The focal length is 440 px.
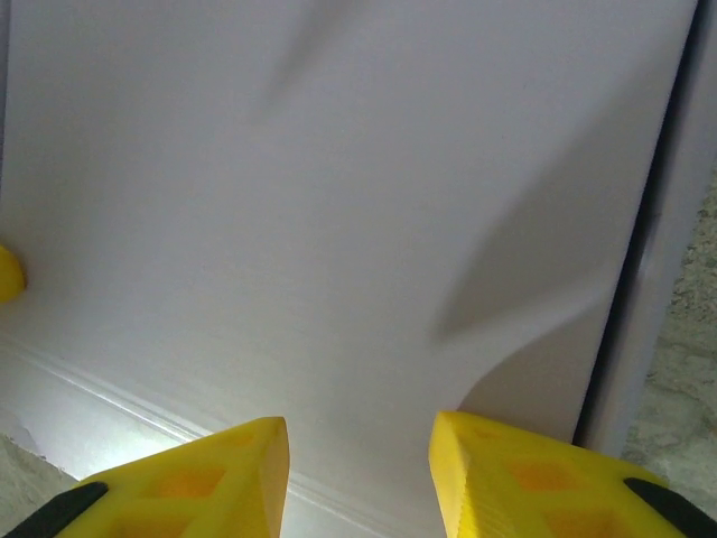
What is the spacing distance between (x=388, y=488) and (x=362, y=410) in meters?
0.019

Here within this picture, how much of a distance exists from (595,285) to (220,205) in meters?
0.080

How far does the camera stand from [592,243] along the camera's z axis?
0.076 metres

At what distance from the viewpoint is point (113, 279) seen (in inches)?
4.66

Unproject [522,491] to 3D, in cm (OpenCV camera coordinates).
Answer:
(2.3, 3.2, 6.2)

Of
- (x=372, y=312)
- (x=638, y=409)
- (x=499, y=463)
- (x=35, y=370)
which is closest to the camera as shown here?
(x=499, y=463)

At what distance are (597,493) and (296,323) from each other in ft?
0.206

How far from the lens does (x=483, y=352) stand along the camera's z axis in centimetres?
8.4

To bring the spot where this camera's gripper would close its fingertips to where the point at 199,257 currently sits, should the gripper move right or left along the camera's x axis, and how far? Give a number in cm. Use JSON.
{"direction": "left", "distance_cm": 4.0}

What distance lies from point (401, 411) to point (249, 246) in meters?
0.050

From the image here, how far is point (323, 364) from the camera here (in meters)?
0.096

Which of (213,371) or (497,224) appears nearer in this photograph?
(497,224)

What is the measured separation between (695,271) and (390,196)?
3.14 inches

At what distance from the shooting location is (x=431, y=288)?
8.6 cm

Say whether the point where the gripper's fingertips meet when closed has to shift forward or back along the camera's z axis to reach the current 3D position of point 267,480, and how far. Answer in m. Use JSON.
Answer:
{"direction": "back", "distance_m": 0.017}

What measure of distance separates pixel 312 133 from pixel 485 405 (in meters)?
0.065

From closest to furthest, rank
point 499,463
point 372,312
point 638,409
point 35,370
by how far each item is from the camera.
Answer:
point 499,463 < point 372,312 < point 638,409 < point 35,370

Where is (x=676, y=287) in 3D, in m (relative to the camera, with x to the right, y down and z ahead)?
(0.079, 0.004, 0.108)

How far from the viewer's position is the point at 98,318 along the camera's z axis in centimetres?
12.2

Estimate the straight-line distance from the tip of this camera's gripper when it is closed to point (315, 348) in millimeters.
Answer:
21

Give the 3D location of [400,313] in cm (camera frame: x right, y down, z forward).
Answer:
(0.8, 0.9, 8.9)

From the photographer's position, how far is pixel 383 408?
0.093m

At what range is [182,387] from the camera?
112mm

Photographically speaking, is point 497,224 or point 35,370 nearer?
point 497,224

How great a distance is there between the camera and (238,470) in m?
0.069

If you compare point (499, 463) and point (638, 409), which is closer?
point (499, 463)

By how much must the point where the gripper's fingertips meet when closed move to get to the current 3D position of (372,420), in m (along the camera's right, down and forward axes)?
(0.002, -0.003, 0.001)
